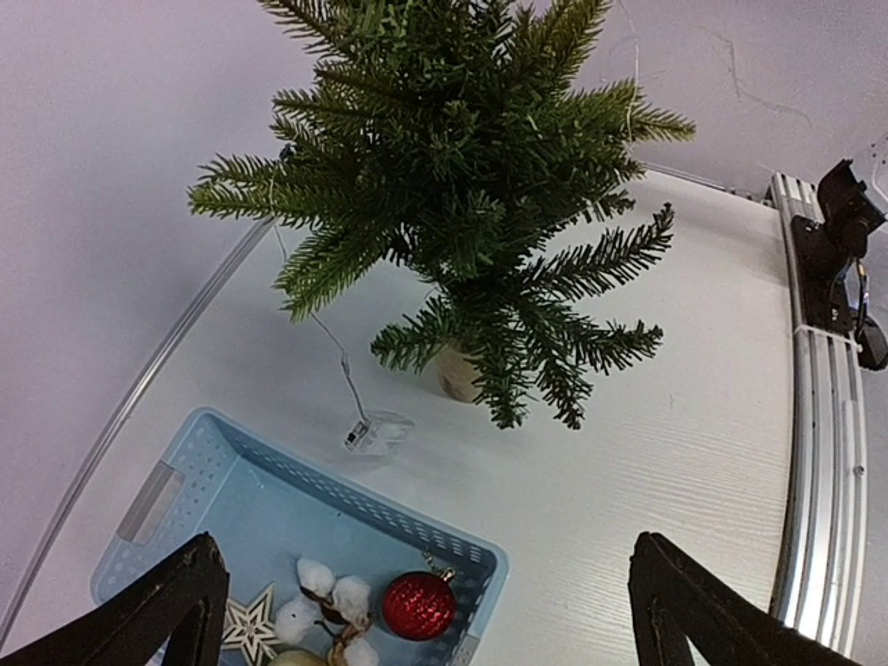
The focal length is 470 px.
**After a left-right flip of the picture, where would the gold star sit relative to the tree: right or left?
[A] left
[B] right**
[B] right

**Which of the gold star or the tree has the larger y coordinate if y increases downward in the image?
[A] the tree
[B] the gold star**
[B] the gold star

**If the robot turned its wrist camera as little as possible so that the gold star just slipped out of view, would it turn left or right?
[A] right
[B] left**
[A] right

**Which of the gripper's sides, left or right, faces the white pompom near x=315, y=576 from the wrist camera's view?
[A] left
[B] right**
[A] left

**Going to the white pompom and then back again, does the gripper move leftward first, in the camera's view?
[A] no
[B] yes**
[B] yes

